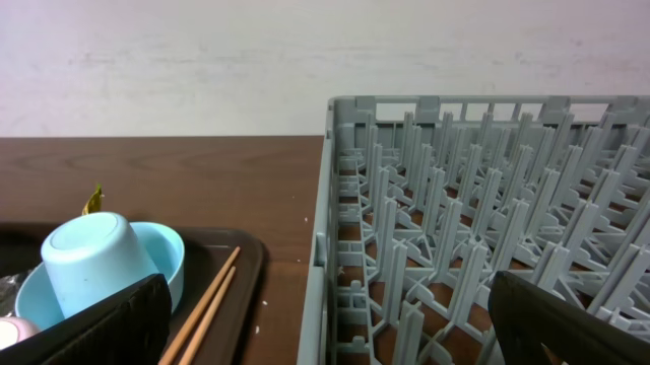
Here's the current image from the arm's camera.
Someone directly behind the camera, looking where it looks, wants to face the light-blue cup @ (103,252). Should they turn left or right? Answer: left
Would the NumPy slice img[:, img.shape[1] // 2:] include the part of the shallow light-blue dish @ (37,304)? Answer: no
